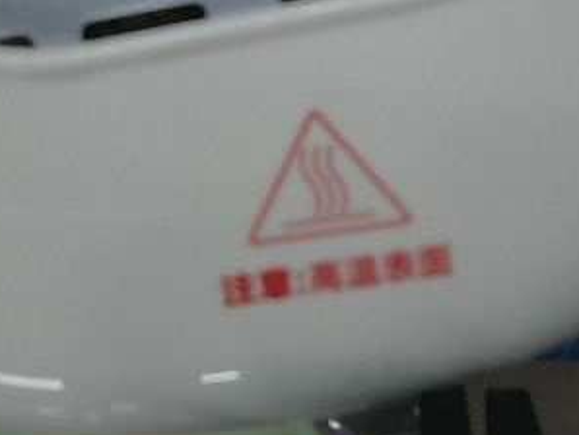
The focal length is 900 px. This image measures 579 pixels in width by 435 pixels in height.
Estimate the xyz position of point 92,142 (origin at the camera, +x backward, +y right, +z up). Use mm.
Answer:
(-100, -21, 8)

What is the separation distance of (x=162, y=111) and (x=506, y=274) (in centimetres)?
4.2

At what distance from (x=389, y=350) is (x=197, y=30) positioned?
0.042 metres

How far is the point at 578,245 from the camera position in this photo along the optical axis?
100 mm

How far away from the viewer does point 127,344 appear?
0.106m

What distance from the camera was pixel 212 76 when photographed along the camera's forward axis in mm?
97

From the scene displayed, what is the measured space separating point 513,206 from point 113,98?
0.147 feet

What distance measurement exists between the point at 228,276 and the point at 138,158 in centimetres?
1.6

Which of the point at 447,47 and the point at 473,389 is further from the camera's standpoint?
the point at 473,389

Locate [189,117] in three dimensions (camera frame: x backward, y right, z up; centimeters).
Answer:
(-9.8, -1.1, 1.1)

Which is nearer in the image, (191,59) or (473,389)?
(191,59)

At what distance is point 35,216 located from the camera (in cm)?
10.3

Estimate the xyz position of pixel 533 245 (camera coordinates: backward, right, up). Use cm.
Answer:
(-9.9, 2.7, -0.3)

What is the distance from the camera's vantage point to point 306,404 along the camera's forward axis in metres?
0.109

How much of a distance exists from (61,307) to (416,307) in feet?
0.129

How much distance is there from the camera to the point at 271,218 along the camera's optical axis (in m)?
0.100

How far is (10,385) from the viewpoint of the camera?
11.0cm

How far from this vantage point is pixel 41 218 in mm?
102

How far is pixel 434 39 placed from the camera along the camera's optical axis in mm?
94
